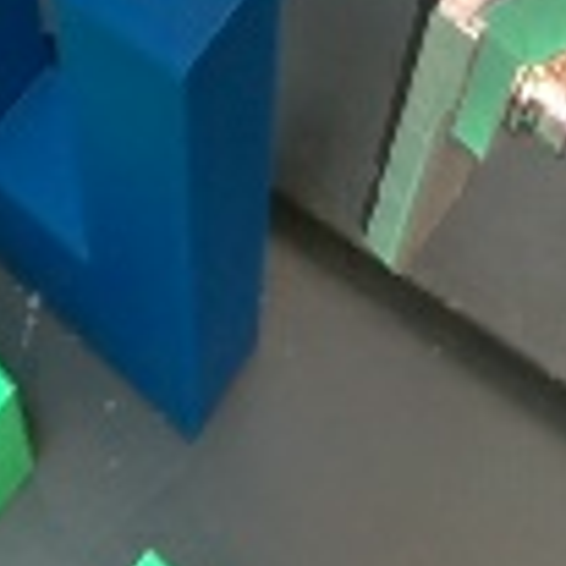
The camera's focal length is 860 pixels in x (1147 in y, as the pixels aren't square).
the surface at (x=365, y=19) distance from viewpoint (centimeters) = 23.2
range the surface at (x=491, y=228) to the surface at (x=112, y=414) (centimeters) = 10.2
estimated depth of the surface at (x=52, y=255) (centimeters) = 20.9
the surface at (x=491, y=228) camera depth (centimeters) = 22.6
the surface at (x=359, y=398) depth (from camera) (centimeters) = 22.8
